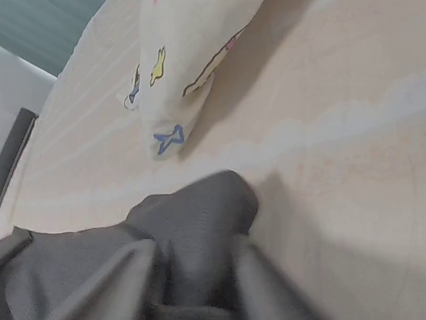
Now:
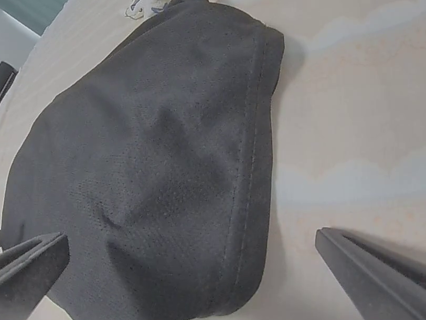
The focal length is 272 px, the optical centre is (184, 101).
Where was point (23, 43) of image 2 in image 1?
[41, 86]
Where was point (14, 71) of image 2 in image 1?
[34, 115]
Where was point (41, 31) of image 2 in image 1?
[56, 74]
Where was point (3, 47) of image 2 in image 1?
[21, 92]
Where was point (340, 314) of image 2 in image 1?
out of view
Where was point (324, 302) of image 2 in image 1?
out of view
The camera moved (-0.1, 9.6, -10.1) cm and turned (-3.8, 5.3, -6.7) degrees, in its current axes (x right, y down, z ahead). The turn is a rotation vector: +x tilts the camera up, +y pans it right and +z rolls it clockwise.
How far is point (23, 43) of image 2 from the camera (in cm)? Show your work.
In image 1: (41, 86)
Lens distortion: too large to triangulate
Estimated depth ≈ 253.4 cm
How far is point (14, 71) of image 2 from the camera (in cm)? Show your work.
In image 1: (34, 115)
Lens distortion: too large to triangulate
Estimated depth ≈ 242.4 cm
